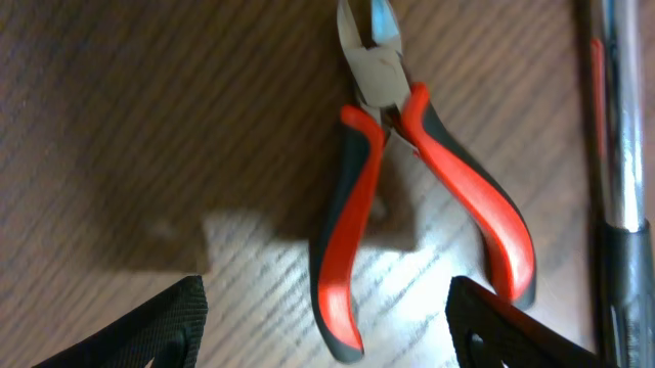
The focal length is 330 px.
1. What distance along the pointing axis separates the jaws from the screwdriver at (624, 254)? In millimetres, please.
16 millimetres.
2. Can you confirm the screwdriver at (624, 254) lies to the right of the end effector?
Yes.
